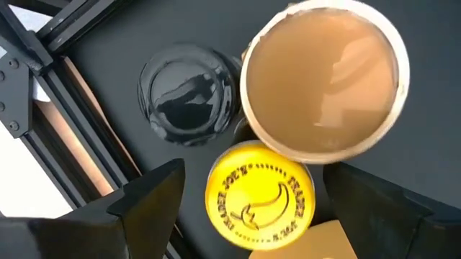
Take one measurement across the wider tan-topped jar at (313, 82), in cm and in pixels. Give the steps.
True span ~ 5.6 cm
Edges: (240, 82), (409, 82)
Span in pixels = 409 - 240 = 169 px
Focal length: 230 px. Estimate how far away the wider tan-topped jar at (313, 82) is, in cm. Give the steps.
Distance = focal length * true span / span in pixels = 230 * 5.6 / 169 = 7.6 cm
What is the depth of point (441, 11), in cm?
16.1
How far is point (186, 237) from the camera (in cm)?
23.0
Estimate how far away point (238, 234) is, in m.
0.104
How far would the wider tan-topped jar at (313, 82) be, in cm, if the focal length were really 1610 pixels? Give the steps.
Distance = focal length * true span / span in pixels = 1610 * 5.6 / 169 = 53.3 cm
